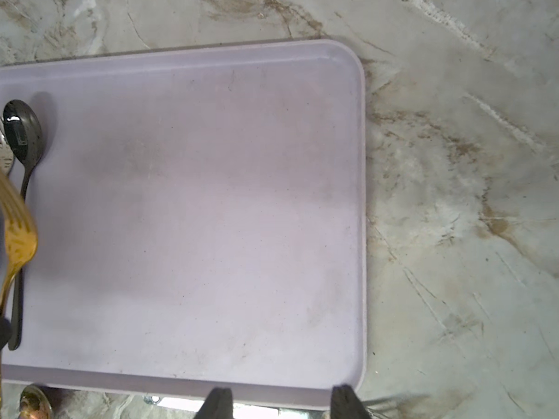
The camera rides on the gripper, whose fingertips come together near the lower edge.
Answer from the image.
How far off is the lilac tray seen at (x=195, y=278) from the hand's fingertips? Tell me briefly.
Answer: My estimate: 18.4 cm.
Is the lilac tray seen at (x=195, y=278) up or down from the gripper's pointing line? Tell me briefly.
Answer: It's down in the gripper's frame.
